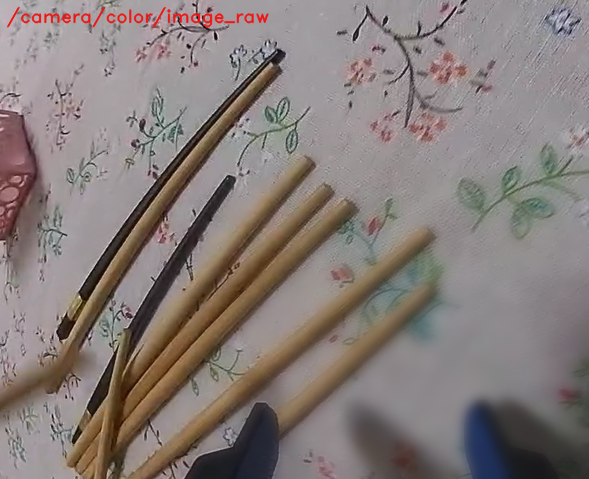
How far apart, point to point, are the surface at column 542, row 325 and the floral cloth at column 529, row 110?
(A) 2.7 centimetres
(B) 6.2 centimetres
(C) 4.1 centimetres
B
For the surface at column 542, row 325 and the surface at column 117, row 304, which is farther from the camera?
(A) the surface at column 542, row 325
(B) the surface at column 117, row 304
B
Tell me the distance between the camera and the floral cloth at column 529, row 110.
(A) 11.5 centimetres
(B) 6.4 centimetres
A
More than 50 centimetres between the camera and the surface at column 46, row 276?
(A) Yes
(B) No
B
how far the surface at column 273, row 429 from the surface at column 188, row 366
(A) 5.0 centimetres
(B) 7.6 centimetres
B
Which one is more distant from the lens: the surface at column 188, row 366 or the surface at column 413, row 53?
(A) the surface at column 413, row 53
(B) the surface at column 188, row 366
B
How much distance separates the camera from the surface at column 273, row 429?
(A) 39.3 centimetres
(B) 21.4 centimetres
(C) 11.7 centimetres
C
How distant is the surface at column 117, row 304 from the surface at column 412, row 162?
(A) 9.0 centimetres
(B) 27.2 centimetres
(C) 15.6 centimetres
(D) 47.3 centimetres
C
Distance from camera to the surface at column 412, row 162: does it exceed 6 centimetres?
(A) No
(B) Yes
B
